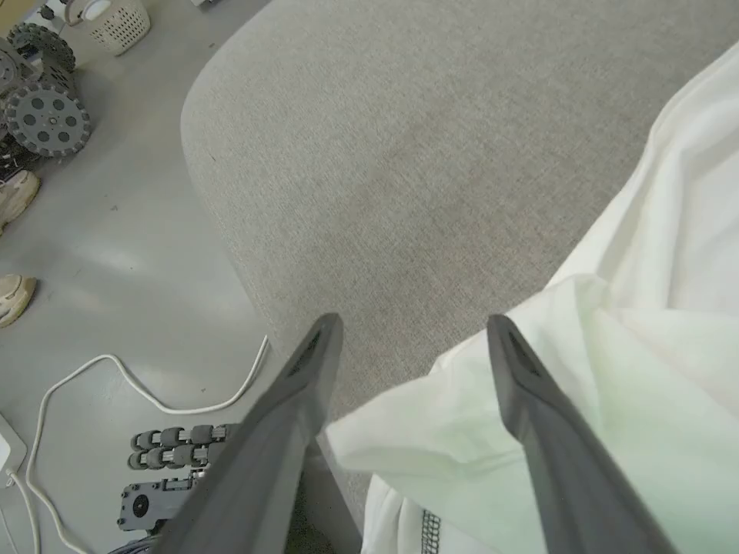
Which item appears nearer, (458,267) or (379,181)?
(458,267)

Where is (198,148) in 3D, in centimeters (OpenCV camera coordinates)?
(-15.8, -12.0, 37.0)

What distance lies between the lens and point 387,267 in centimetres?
20.5

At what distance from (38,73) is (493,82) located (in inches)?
59.94

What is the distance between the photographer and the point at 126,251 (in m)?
0.91

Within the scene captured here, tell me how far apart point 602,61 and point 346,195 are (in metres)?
0.16

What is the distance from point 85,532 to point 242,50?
2.674 feet

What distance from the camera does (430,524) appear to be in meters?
0.15

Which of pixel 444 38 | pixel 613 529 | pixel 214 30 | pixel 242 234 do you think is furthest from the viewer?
pixel 214 30

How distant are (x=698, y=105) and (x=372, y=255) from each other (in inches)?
6.78

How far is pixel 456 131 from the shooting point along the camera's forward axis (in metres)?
0.21

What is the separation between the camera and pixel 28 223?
117.2 centimetres

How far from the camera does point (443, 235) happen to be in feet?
0.62

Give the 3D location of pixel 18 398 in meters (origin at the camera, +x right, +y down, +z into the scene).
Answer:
(-0.765, 0.265, 0.886)

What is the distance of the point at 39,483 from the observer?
0.77 m

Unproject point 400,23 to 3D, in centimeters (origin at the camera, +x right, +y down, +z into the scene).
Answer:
(2.2, -18.2, 26.7)

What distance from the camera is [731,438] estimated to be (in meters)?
0.09

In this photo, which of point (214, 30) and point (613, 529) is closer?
point (613, 529)

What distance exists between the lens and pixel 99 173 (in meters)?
1.09

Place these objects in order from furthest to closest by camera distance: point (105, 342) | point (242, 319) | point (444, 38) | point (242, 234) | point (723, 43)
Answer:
point (105, 342) → point (242, 319) → point (242, 234) → point (444, 38) → point (723, 43)

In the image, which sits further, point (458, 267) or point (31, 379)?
point (31, 379)

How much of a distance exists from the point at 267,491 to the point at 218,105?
378mm

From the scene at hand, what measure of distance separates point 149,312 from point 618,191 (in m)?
0.85
